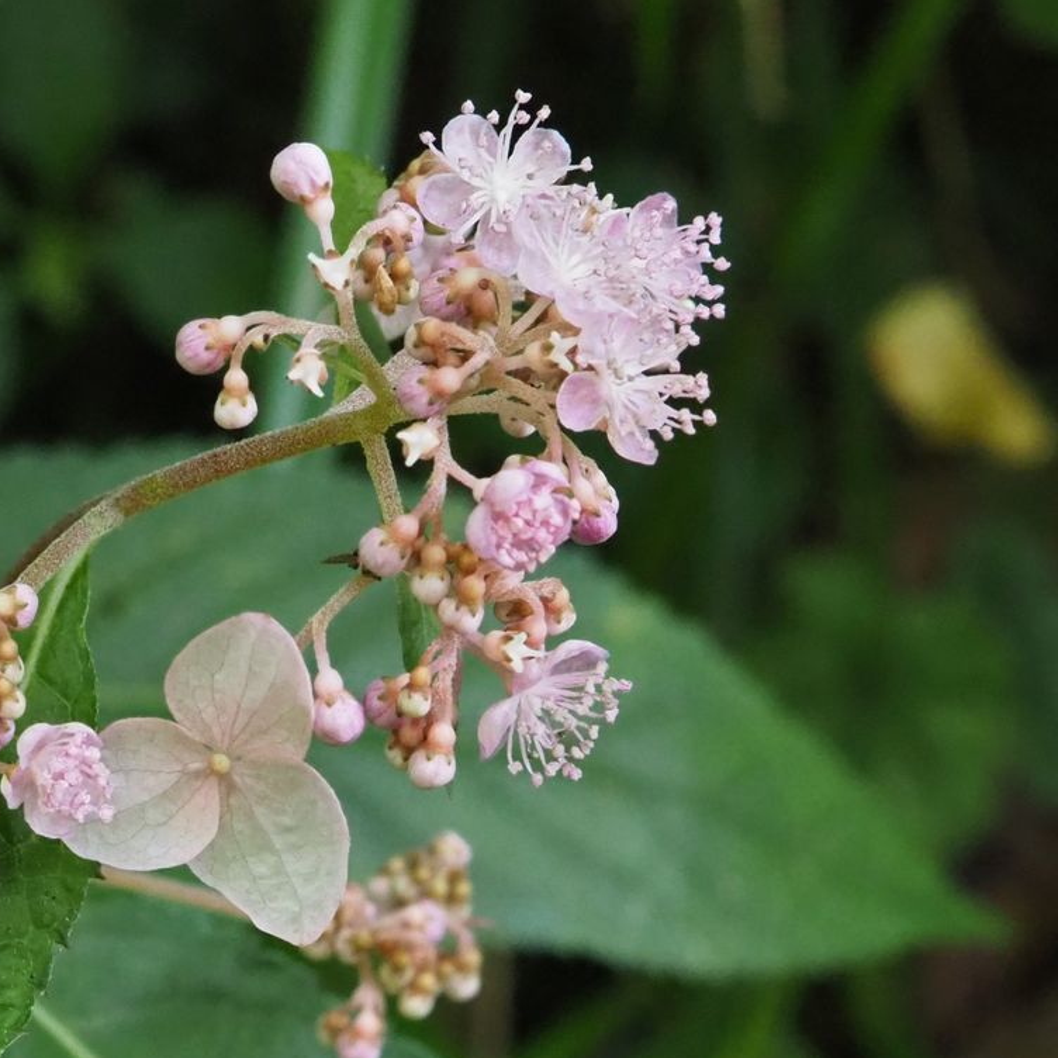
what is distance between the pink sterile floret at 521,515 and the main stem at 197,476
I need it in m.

about 0.027 metres

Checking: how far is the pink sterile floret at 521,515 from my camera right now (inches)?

about 7.9 inches

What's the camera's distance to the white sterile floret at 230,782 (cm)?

about 21.3 centimetres

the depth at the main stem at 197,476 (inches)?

about 8.2 inches

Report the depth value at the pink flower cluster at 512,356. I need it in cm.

about 20.7 centimetres

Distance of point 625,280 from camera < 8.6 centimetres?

no

